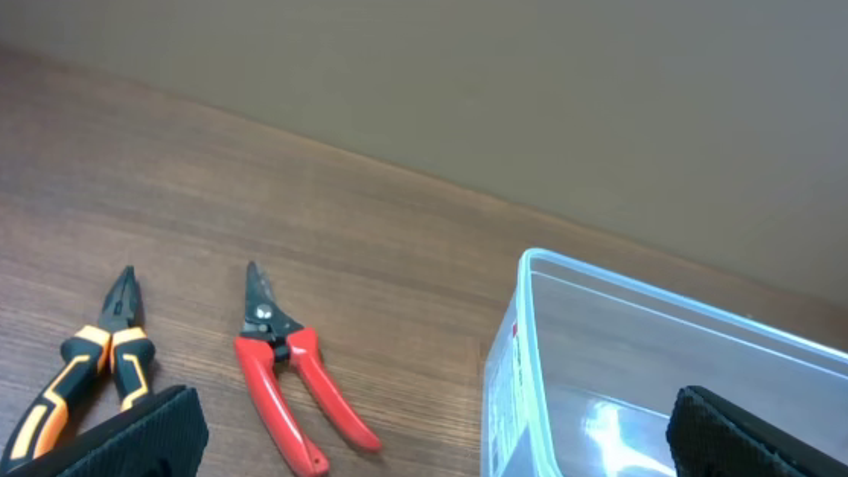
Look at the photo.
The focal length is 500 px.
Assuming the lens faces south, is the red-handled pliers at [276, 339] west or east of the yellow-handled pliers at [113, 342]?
West.
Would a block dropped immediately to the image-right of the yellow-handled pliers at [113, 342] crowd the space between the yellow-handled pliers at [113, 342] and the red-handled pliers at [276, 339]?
Yes.
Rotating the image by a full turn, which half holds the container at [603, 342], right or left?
Right.
